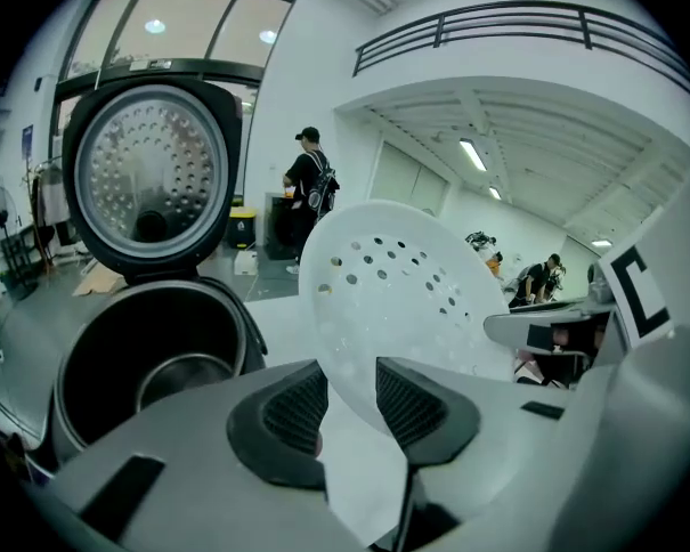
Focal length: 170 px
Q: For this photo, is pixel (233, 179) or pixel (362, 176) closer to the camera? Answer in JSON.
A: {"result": "pixel (233, 179)"}
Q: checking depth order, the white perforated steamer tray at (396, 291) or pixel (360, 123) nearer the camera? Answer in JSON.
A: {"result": "white perforated steamer tray at (396, 291)"}
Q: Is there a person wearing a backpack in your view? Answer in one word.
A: Yes
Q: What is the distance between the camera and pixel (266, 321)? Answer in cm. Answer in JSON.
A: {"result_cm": 43.9}
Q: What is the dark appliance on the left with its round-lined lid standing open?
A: a rice cooker
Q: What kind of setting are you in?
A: You are in a large indoor room with white walls, tall windows and a railed upper level.
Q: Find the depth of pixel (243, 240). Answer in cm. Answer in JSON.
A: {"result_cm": 228.6}
